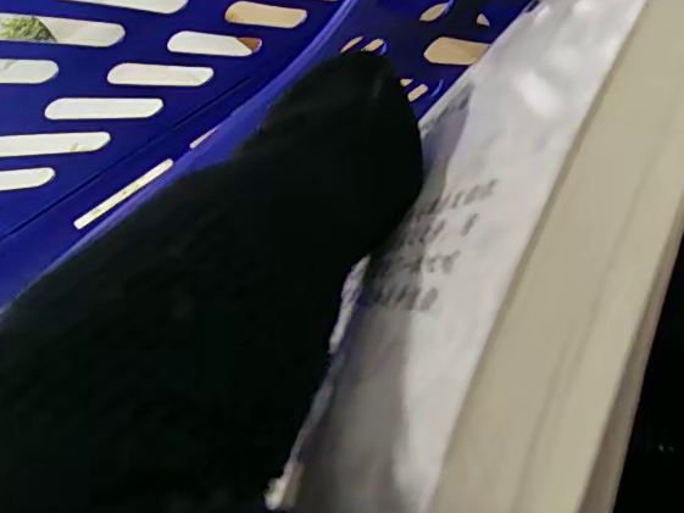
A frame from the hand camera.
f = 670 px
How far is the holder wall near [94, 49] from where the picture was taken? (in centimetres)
24.3 cm.
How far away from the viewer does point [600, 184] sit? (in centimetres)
Maybe 6.4 cm.
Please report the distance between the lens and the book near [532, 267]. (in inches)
The book near [532, 267] sits about 2.5 in away.
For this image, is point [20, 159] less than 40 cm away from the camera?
yes
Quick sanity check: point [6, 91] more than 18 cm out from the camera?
yes
